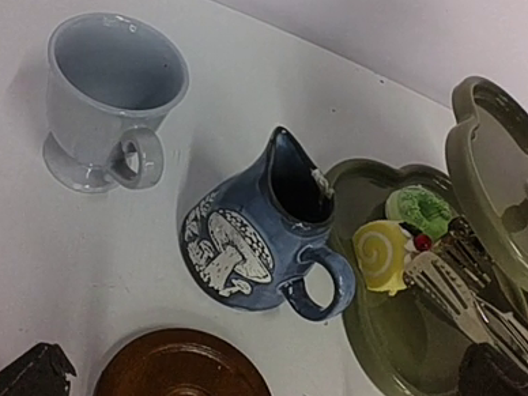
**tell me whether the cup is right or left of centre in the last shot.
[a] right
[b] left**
[b]

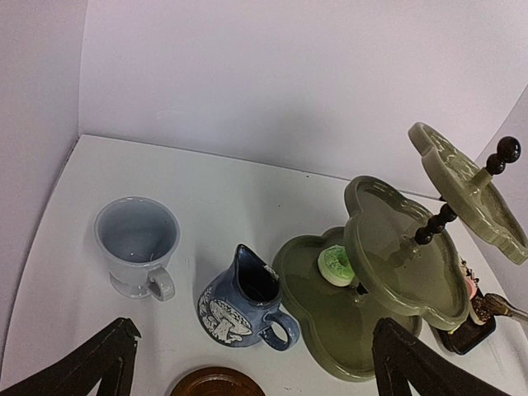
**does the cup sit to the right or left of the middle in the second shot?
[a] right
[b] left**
[b]

